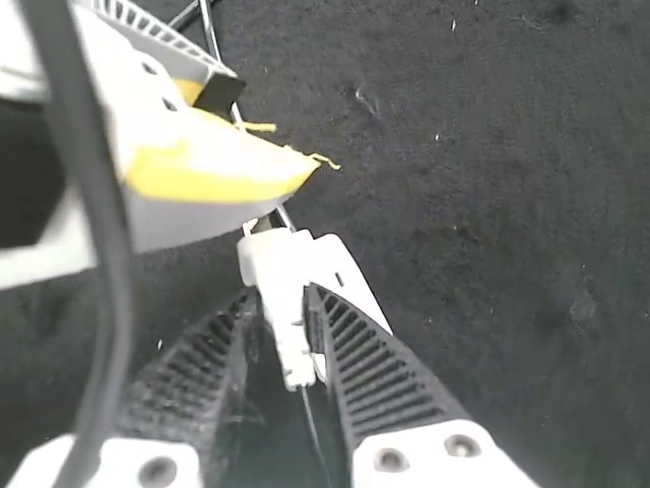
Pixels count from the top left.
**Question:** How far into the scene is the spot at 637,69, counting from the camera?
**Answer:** about 23.4 centimeters

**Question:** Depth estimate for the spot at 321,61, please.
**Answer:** about 22.2 centimeters

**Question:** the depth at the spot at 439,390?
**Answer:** about 8.7 centimeters

